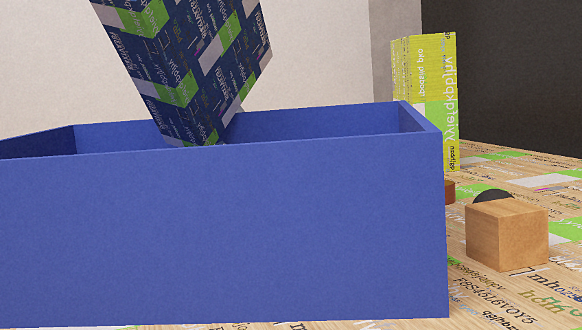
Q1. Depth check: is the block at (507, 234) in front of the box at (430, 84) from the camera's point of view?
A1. Yes

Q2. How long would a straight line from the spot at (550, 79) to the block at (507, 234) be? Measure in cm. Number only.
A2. 80.4

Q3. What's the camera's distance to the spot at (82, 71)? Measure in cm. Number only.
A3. 131.6

